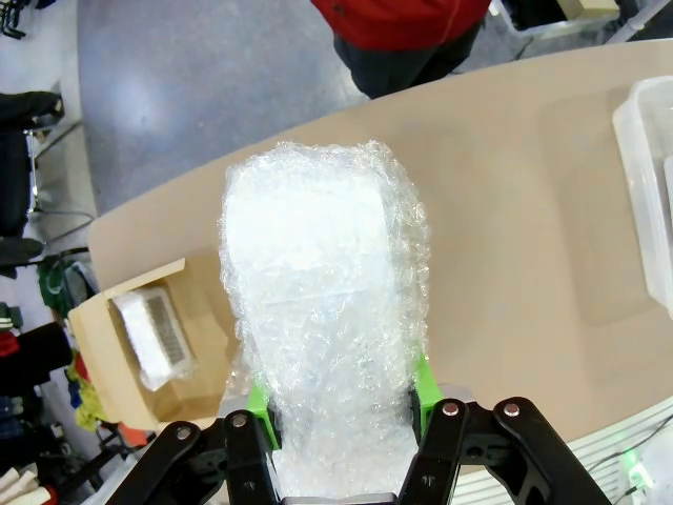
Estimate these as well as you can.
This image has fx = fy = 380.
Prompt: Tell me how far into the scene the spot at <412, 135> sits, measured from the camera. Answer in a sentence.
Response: The camera is separated from the spot at <412, 135> by 49.8 centimeters.

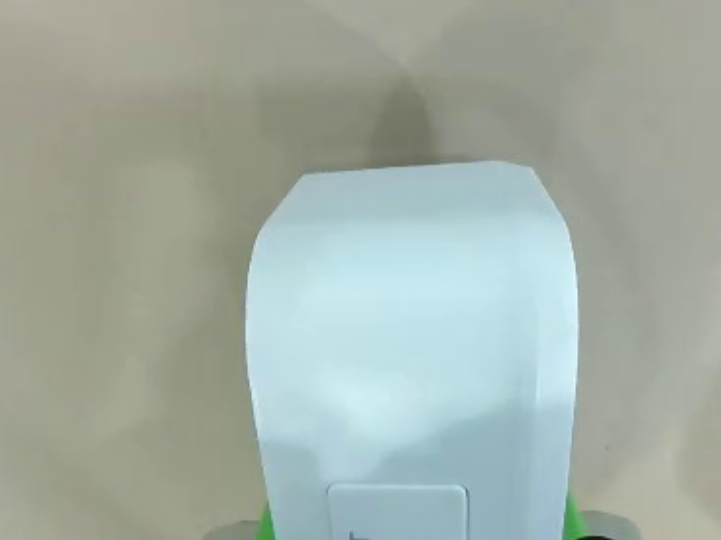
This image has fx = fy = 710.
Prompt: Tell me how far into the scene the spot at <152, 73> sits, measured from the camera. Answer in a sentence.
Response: The camera is separated from the spot at <152, 73> by 16.5 centimeters.

